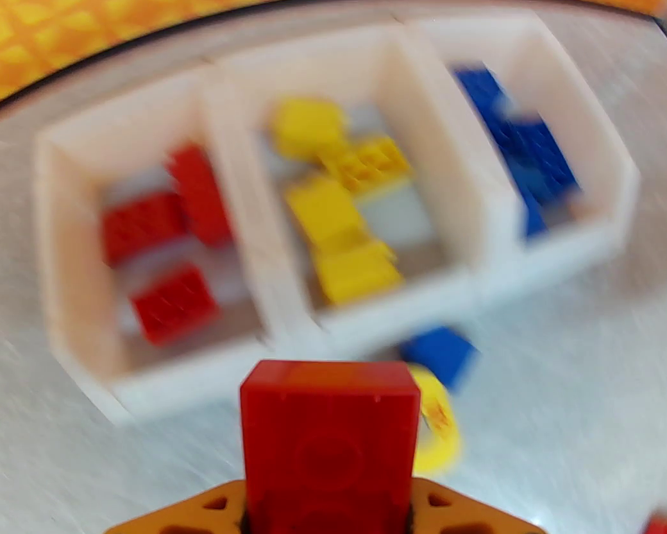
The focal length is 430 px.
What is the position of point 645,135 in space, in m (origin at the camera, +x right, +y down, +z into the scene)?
(0.318, -0.135, 0.327)

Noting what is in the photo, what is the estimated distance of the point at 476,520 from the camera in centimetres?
6.7

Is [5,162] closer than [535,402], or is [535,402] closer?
[535,402]

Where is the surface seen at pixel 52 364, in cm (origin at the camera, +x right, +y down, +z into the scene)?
(-19.9, 6.8, 25.1)

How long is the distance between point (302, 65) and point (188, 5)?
18.2cm

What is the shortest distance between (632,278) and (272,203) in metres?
0.289

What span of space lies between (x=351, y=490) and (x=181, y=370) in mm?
169

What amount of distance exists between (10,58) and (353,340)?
402 millimetres

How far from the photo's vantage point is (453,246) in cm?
26.2

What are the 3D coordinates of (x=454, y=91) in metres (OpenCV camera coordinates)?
(0.070, -0.101, 0.225)

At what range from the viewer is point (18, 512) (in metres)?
0.217

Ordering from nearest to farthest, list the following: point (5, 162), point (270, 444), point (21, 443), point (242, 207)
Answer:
point (270, 444)
point (242, 207)
point (21, 443)
point (5, 162)

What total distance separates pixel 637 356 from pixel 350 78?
0.995 ft

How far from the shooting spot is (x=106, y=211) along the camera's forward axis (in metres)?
0.271

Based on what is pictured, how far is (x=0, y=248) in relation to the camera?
27.0 centimetres

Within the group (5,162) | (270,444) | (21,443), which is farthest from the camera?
(5,162)

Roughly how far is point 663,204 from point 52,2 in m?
0.581

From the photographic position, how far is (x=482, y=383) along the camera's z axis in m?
0.261

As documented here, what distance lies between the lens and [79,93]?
0.310 meters

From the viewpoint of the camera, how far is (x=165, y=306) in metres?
0.242

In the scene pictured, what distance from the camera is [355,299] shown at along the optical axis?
237 mm

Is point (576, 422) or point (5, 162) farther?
point (5, 162)
